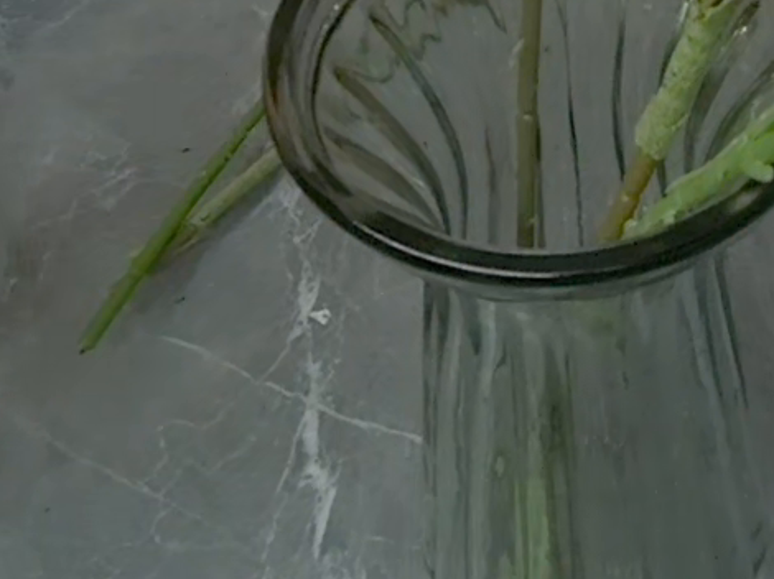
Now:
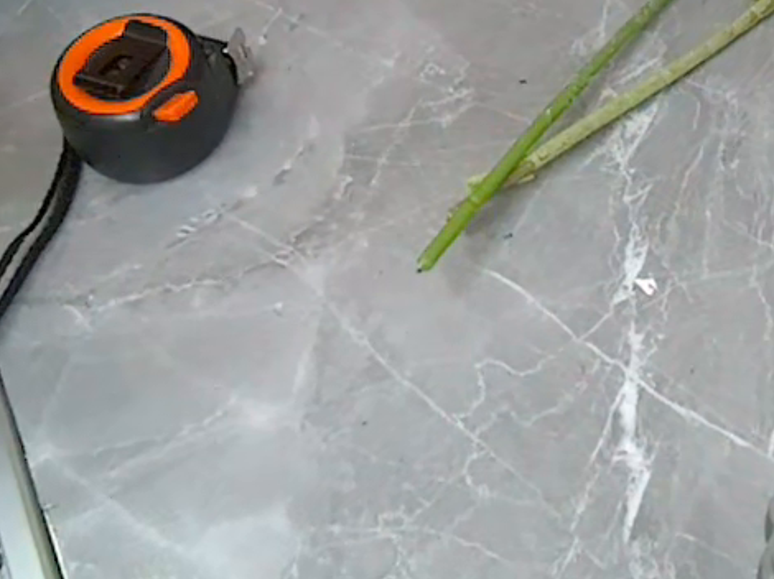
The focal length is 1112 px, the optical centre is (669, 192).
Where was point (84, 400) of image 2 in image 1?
out of view
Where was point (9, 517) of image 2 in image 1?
out of view
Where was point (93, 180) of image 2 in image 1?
out of view
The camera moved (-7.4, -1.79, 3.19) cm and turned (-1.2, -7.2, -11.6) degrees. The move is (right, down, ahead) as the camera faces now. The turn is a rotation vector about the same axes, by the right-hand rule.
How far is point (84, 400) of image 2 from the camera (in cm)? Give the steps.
Same point in image 1: out of view, so can't triangulate
Depth ≈ 35.9 cm
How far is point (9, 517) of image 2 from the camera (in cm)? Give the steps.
Same point in image 1: out of view, so can't triangulate
Depth ≈ 33.7 cm
